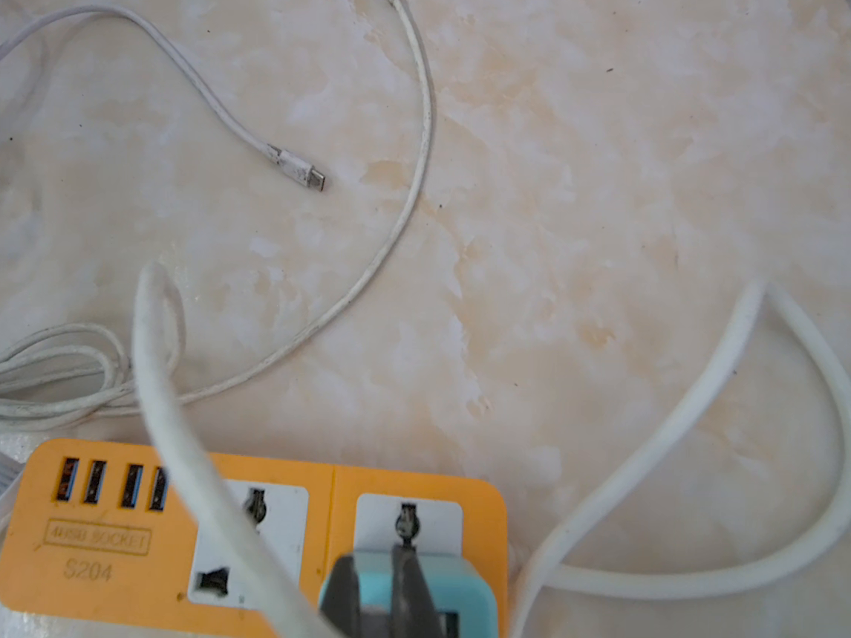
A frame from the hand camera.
Query: Is a small rightward camera yaw a good way to centre the orange power strip?
Result: No.
Query: Which way should the orange power strip be pushed to move it toward the middle of the photo, left or right?
Result: Right.
